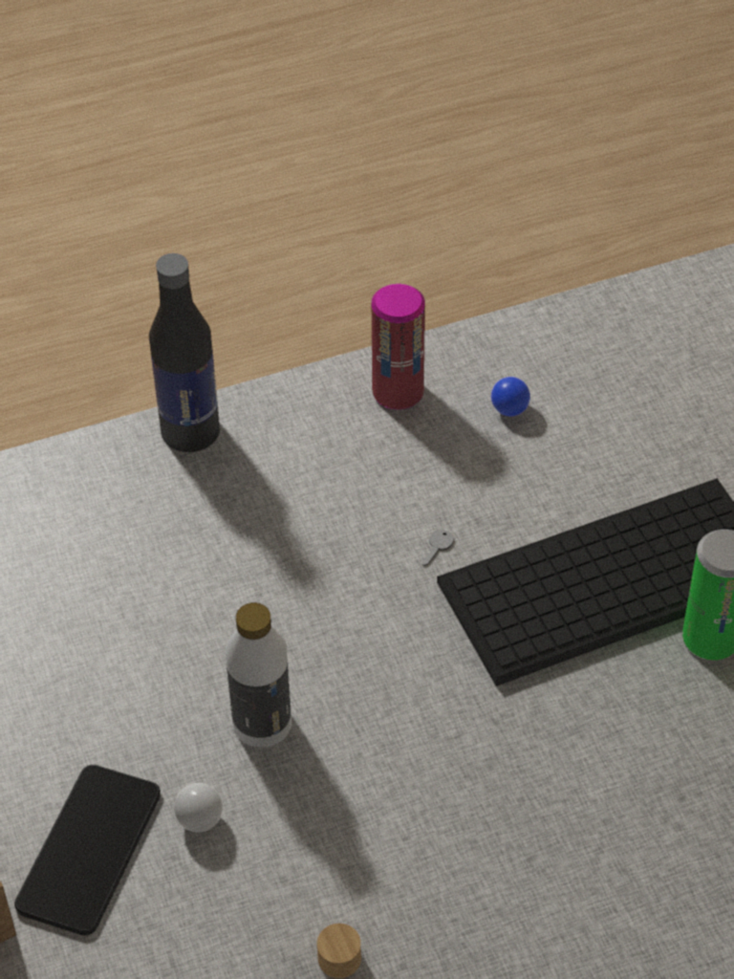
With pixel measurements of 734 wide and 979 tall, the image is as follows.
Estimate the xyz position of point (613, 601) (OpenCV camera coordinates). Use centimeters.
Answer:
(22.9, 10.4, 200.1)

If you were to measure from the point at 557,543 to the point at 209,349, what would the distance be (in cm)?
38.1

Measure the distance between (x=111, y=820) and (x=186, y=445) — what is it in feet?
1.413

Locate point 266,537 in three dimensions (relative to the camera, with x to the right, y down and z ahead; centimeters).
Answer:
(-9.7, 4.7, 207.6)

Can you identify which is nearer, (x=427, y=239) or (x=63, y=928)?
(x=63, y=928)

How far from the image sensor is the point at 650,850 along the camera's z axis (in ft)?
6.073

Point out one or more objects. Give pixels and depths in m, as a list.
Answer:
- can (398, 345): 2.103 m
- keyboard (586, 583): 2.017 m

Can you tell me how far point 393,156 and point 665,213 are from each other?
0.494 m

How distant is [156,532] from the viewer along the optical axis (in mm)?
2082

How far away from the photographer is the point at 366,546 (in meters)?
2.068

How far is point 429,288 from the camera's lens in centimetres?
360.8

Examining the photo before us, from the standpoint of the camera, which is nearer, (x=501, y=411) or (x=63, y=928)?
(x=63, y=928)

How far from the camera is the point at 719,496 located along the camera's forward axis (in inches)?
81.93

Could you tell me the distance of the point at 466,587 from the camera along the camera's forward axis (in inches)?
79.37

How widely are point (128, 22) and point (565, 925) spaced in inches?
104.68

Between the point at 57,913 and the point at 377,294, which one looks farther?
the point at 377,294

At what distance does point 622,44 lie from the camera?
13.168ft

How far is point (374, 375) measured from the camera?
2.158 m
